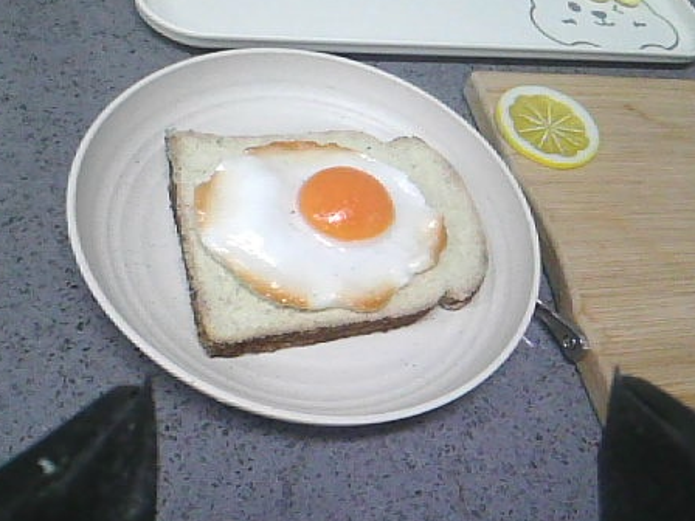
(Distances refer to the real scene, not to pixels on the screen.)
Measure how far the point at (351, 197) and the point at (670, 425) are from each other.
=> 24.2 centimeters.
Is the point at (641, 455) more remote from the camera than the point at (446, 33)?
=> Nope.
Give me the range from the camera to the point at (146, 358).
=> 29.1 centimeters.
which one is more distant the point at (351, 197) or the point at (670, 425)
=> The point at (351, 197).
Q: distance between the point at (269, 450) and the point at (202, 447)?
=> 2.4 centimeters.
